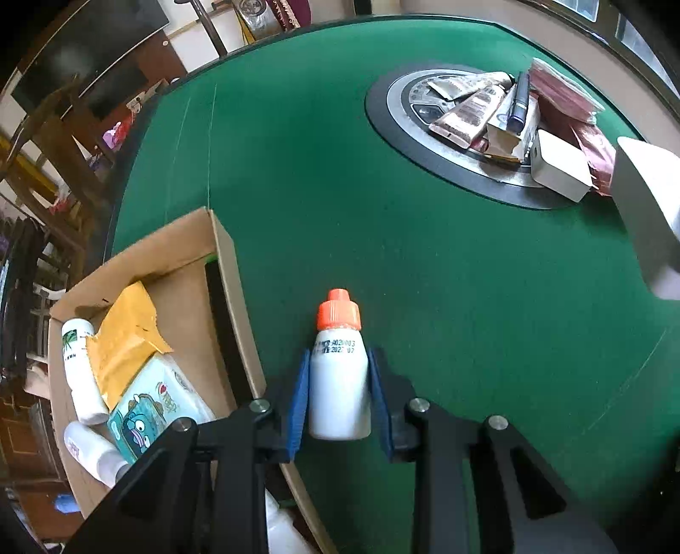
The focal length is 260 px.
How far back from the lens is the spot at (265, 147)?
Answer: 20 centimeters from the camera.
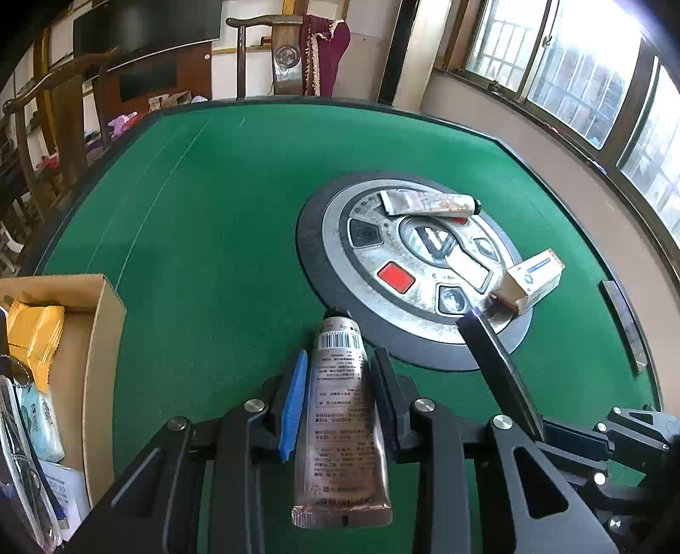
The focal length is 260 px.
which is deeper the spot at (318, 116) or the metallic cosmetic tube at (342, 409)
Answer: The spot at (318, 116) is further away.
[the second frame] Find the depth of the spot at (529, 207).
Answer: Approximately 33 centimeters.
